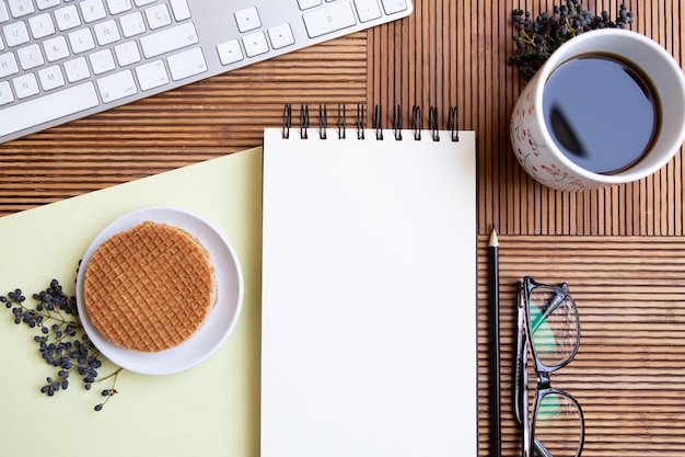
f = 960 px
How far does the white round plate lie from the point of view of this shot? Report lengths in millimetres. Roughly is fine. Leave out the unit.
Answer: 675
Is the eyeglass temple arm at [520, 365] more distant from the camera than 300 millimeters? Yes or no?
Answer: Yes.
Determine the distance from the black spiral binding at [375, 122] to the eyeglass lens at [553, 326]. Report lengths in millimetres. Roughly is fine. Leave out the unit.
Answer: 191
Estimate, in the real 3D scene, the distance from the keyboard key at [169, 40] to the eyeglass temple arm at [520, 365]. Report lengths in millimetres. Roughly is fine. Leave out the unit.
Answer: 340
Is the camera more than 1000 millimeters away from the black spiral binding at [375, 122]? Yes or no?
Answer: No.
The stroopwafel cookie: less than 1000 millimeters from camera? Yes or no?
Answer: Yes.
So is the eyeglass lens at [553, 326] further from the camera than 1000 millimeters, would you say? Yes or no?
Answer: No.
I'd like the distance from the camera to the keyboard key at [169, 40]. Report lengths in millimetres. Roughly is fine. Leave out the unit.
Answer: 682
